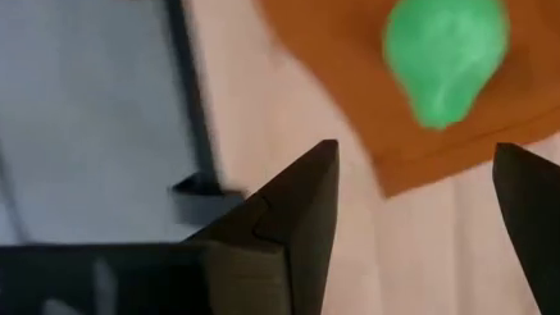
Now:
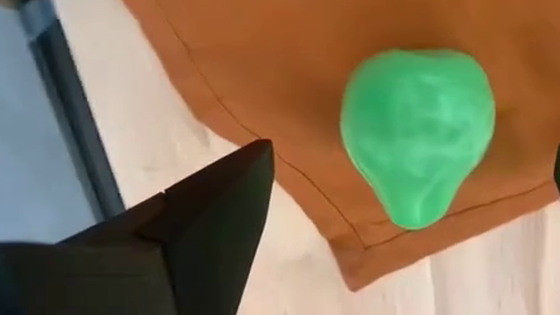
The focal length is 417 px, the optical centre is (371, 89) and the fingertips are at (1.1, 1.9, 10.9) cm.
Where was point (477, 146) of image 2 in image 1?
[491, 58]
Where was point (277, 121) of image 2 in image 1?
[336, 44]
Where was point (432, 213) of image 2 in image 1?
[453, 109]
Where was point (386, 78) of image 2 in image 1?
out of view
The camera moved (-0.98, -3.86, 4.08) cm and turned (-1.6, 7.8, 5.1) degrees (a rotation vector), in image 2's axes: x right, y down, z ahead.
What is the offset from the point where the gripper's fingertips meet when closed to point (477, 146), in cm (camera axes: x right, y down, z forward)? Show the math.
Same point in image 1: (491, 58)
Lens distortion: small
Without the rotation = (491, 58) rotated by (1.6, -7.8, -5.1) degrees = (428, 40)
Parallax in y = 40 − 146 = -106 px
Pixels from centre = 40 − 89 = -49 px
Depth = (focal length × move down − pixels from centre × move ahead) ÷ parallax = (417 × (-3.86) − (-49) × 4.08) ÷ (-106) = (-1609.62 − (-199.92)) ÷ (-106) = -1409.7 ÷ (-106) = 13.3 cm
Right of the camera = (x − centre x) × depth ÷ focal length = (477 − 371) × 13.3 ÷ 417 = 3.4 cm
Down from the camera = (y − centre y) × depth ÷ focal length = (146 − 89) × 13.3 ÷ 417 = 1.8 cm
Offset = (right, down, depth) − fingertips = (3.4, 1.8, 13.3) − (1.1, 1.9, 10.9) = (2.3, -0.1, 2.4) cm
Is that point where the fingertips would close? no
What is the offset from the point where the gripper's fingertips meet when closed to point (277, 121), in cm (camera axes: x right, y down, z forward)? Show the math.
Same point in image 1: (336, 44)
Lens distortion: small
Without the rotation = (336, 44) rotated by (1.6, -7.8, -5.1) degrees = (273, 37)
Parallax in y = 37 − 121 = -84 px
Pixels from centre = 37 − 89 = -52 px
Depth = (focal length × move down − pixels from centre × move ahead) ÷ parallax = (417 × (-3.86) − (-52) × 4.08) ÷ (-84) = (-1609.62 − (-212.16)) ÷ (-84) = -1397.46 ÷ (-84) = 16.6 cm
Right of the camera = (x − centre x) × depth ÷ focal length = (277 − 371) × 16.6 ÷ 417 = -3.7 cm
Down from the camera = (y − centre y) × depth ÷ focal length = (121 − 89) × 16.6 ÷ 417 = 1.3 cm
Offset = (right, down, depth) − fingertips = (-3.7, 1.3, 16.6) − (1.1, 1.9, 10.9) = (-4.8, -0.6, 5.7) cm
Is that point where the fingertips would close? no
